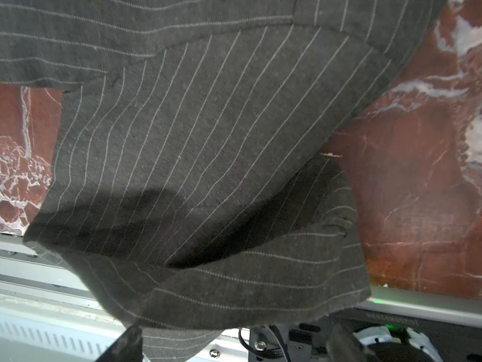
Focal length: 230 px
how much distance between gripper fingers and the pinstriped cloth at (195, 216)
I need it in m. 0.072 metres.
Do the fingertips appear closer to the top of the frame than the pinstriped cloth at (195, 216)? No.
